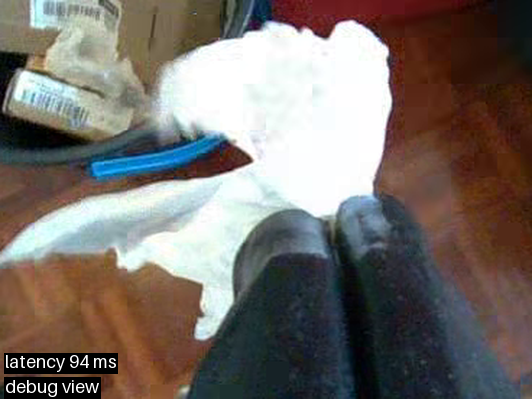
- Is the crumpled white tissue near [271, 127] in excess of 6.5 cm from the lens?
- Yes
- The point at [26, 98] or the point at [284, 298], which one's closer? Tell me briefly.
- the point at [284, 298]
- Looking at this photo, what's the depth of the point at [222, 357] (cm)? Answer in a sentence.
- It's roughly 6.2 cm from the lens.
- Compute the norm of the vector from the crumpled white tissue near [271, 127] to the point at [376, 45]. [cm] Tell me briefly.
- Roughly 2.8 cm.
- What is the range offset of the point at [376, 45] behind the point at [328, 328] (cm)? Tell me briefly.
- Approximately 5.7 cm.
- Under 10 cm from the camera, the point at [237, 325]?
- Yes
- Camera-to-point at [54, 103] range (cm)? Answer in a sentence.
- That's 52.9 cm.
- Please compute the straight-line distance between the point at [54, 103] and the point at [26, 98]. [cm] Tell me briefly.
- Close to 2.2 cm.
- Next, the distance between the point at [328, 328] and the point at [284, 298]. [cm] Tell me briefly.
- ~0.6 cm
